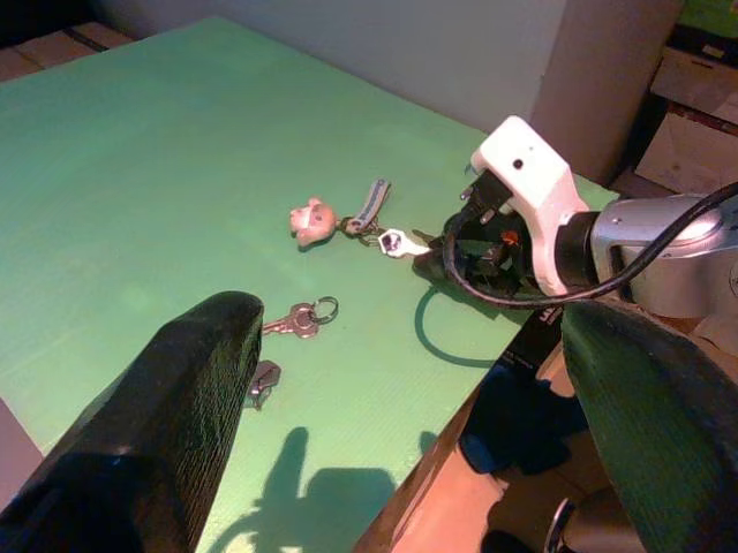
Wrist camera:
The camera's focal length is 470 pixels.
Input: Planning a pinch grasp on the pink figure charm: how wide is it, in centimeters?
Output: I'd say 3.7 centimetres.
Input: Compute the depth of the pink figure charm in camera coordinates. (in centimeters)
Output: Its depth is about 36.9 centimetres.
